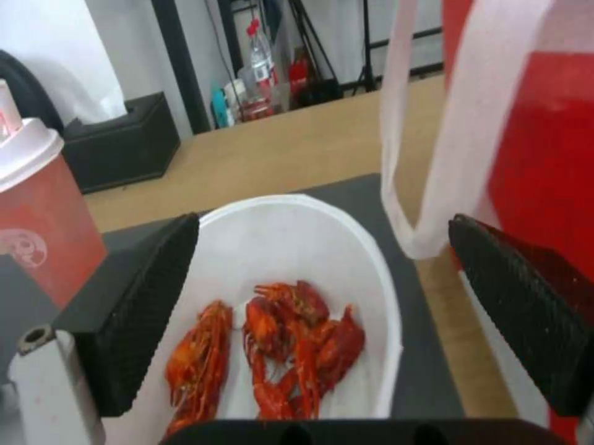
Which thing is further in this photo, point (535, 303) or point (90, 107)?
point (90, 107)

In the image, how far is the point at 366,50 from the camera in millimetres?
2220

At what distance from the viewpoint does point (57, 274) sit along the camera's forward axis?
296 mm

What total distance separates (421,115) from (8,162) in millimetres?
583

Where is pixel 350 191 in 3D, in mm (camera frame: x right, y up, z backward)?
(79, 34, -461)

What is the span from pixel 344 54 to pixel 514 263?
9.057 feet

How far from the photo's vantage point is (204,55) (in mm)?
1037

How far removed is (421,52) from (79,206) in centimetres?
279.8

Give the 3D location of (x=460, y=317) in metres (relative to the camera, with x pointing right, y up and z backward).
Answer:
(0.162, -0.073, -0.300)

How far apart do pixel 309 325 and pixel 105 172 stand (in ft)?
1.78

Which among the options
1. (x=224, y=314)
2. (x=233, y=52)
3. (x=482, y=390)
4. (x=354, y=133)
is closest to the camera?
(x=482, y=390)

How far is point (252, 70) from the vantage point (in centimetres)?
124.2

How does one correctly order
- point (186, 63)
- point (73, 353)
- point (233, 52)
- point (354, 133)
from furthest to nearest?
1. point (233, 52)
2. point (186, 63)
3. point (354, 133)
4. point (73, 353)

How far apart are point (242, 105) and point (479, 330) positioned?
885 millimetres

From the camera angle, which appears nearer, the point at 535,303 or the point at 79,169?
the point at 535,303

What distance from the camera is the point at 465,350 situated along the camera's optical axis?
0.28 meters

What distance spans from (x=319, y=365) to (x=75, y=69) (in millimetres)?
729

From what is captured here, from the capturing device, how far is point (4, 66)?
1.839 ft

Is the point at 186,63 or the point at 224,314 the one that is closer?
the point at 224,314

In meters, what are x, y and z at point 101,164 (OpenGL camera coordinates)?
(-0.405, 0.087, -0.609)

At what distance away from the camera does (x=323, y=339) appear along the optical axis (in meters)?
0.28

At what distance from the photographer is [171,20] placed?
28.56 inches

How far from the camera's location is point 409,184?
0.45 m
